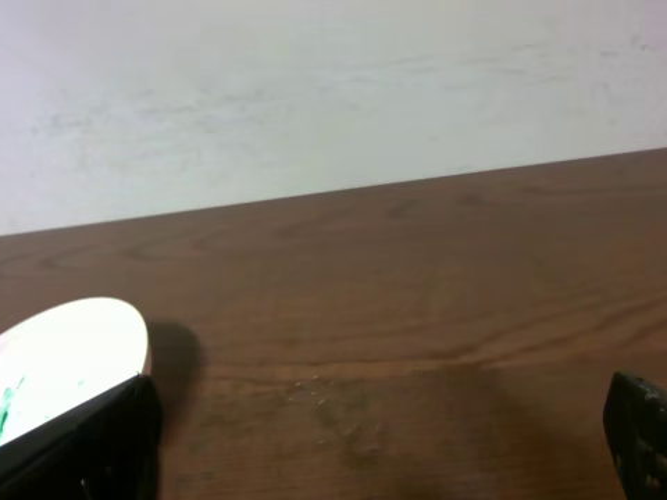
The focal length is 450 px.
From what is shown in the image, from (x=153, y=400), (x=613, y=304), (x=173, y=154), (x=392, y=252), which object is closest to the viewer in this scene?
(x=153, y=400)

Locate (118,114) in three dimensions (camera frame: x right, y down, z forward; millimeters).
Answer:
(-266, -170, 586)

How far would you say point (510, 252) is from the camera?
425 millimetres

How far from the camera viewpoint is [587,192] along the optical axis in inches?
19.46

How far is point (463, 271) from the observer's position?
41.3 cm

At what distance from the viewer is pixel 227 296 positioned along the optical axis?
452 mm

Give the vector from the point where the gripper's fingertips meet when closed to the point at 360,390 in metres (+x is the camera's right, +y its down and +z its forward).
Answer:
(0.011, 0.065, 0.223)

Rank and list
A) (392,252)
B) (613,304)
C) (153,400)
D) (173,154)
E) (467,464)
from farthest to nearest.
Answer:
(173,154), (392,252), (613,304), (467,464), (153,400)

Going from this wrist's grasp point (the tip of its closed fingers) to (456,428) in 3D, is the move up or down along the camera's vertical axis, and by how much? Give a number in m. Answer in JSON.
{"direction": "down", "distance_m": 0.077}

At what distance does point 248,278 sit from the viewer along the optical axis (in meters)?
0.47

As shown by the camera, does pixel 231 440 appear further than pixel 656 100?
No

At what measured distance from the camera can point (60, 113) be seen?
1.940 feet

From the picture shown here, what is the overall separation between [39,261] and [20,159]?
0.14 m

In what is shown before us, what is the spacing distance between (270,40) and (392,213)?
0.802ft

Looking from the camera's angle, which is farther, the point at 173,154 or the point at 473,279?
the point at 173,154

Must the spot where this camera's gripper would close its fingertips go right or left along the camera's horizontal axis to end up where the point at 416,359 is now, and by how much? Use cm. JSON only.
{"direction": "right", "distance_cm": 5.4}

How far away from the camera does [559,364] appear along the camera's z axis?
299 millimetres

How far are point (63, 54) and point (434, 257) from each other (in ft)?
1.61

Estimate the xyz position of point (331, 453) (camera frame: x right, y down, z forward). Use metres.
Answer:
(-0.001, 0.126, 0.280)

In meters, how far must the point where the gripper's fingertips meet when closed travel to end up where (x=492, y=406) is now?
0.22

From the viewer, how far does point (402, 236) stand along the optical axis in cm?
49.0

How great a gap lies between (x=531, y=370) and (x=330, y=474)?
151 mm

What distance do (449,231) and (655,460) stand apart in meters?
0.41

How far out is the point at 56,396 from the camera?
1.134ft

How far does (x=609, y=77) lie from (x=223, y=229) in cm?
51.3

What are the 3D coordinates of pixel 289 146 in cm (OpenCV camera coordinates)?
(-5.5, -13.4, 59.1)

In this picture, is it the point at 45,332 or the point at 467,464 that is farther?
the point at 45,332
